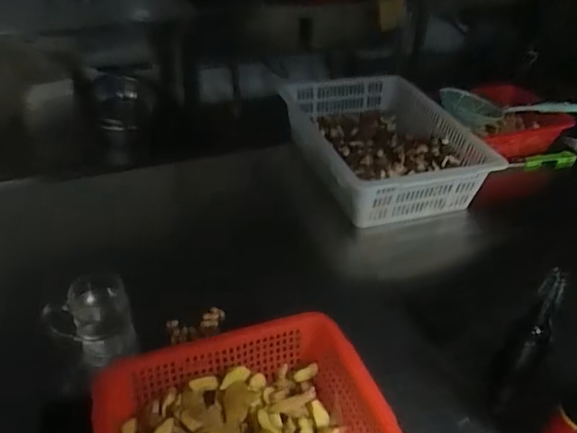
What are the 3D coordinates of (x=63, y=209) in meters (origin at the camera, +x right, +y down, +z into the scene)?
(-0.822, -0.026, 1.964)

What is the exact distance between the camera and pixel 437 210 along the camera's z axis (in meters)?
1.218

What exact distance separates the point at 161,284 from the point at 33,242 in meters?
0.520

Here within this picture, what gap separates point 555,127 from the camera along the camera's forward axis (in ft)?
4.562

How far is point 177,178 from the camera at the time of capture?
1.709 metres

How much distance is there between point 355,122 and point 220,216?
0.599 meters

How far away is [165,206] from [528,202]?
1.271 m

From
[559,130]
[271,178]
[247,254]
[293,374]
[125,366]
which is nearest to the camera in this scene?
[125,366]

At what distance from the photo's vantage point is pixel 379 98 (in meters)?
1.496

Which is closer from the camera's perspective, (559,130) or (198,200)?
(559,130)

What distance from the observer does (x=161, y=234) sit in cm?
192.1

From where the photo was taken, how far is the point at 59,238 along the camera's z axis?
2.050 m

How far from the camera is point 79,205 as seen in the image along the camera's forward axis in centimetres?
194.4

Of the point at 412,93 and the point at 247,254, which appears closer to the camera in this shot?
the point at 412,93

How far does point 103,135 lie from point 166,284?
959 millimetres

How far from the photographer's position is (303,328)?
0.782 metres

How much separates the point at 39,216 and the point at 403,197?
1.465 metres

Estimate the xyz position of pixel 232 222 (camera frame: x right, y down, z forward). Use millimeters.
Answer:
(-195, 21, 1864)

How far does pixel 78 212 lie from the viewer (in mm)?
1956

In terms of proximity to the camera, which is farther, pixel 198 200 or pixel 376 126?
pixel 198 200

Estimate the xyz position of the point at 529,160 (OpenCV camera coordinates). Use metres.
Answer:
(0.635, -0.149, 1.422)

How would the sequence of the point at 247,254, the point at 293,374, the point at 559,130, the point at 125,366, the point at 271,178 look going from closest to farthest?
the point at 125,366
the point at 293,374
the point at 559,130
the point at 271,178
the point at 247,254

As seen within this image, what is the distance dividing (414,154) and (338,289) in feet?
2.628
